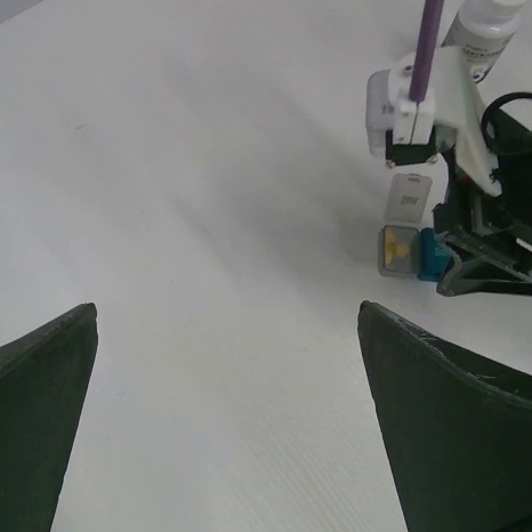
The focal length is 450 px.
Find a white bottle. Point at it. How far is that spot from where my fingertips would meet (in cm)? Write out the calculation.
Where the fingertips would meet: at (227, 314), depth ≈ 14.9 cm
White bottle: at (486, 23), depth ≈ 36.2 cm
Forward = object depth − fingertip depth = 36.2 − 14.9 = 21.3 cm
Right of the fingertips ≈ 21.0 cm
Down from the fingertips ≈ -21.3 cm
Distance = √(forward² + right² + down²) = √(21.3² + 21.0² + (-21.3)²) = 36.7 cm
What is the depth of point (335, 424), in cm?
32.2
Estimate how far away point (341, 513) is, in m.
0.302
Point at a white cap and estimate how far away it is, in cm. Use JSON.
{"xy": [505, 6], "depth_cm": 34.6}
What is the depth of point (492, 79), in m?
0.426
